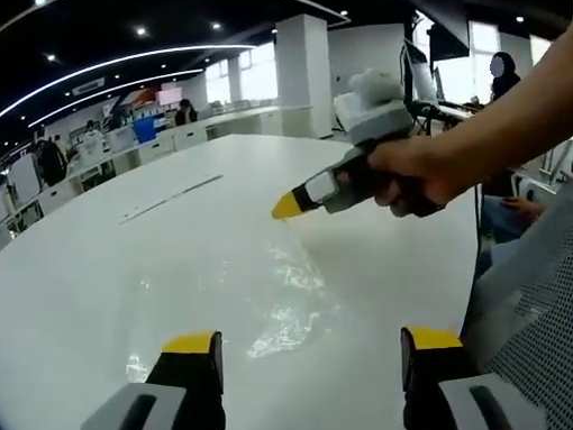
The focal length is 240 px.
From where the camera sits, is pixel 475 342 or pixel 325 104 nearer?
pixel 475 342

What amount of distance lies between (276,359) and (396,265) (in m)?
0.170

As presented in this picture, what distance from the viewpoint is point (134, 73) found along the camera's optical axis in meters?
4.161

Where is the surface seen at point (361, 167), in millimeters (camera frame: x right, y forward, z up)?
(71, 217, 46)

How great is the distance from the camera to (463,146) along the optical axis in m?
0.161

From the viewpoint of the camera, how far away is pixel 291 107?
3481 millimetres

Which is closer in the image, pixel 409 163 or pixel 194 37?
pixel 409 163

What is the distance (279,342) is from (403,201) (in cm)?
18.3

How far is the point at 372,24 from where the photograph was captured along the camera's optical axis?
10.559ft

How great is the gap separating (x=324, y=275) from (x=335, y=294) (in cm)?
3.1

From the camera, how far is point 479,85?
250.6 cm

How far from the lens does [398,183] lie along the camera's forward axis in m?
0.215

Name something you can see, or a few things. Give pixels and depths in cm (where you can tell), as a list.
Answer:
- thin long strip (173, 197): 52.6 cm
- white table (80, 277)

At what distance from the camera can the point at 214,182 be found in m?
0.579

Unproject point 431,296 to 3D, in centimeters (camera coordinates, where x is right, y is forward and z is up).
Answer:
(14.8, 20.1, -8.4)

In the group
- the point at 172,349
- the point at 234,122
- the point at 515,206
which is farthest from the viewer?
the point at 234,122

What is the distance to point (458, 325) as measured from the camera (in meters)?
0.163

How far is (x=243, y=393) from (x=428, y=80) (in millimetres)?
1141
